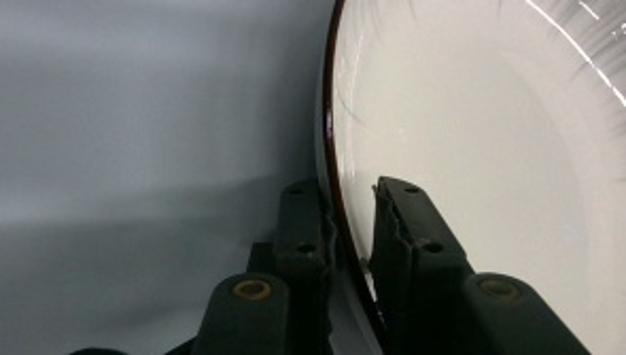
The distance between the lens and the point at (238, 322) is 5.9 centimeters.
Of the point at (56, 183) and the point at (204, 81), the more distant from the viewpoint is the point at (204, 81).
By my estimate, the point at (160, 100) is 10.5 centimeters from the camera.
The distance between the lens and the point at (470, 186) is 14.6 centimeters.
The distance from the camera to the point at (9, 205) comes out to 8.5 centimeters.
